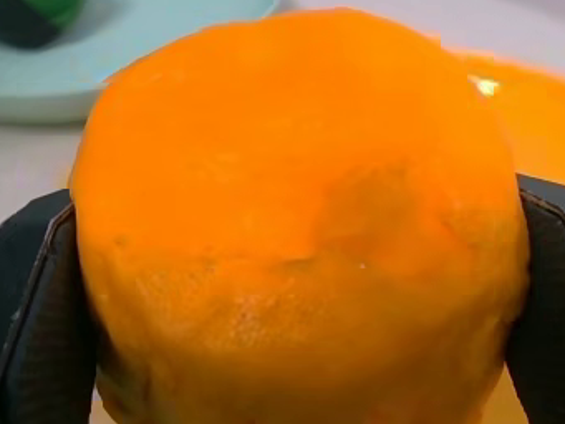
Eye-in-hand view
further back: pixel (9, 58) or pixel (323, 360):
pixel (9, 58)
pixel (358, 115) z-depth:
0.078 meters
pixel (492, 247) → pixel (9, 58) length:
0.264 meters
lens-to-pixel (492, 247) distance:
0.075 meters
